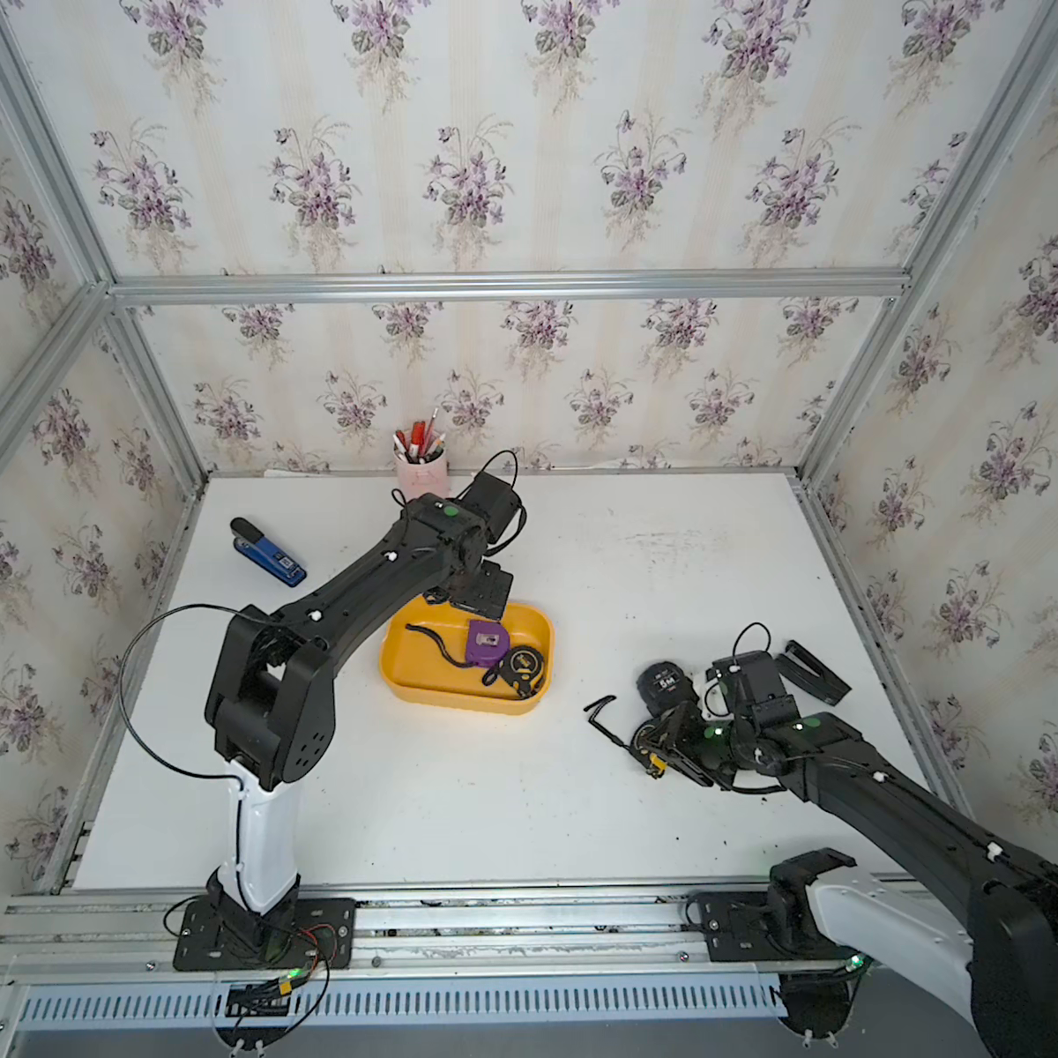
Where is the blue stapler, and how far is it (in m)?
(254, 546), 1.082 m
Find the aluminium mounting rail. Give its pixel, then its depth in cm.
(617, 957), 73.8 cm
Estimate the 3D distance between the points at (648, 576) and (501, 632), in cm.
28.2
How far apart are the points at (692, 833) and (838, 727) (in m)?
0.28
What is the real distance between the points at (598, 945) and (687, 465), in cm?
84.9
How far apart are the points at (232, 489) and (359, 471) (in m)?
0.24
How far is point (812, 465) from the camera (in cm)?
123.7
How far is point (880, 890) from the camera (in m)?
0.59
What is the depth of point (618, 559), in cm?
111.2
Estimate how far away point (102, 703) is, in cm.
97.2
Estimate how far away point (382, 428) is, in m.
1.18
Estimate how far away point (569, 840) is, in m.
0.82
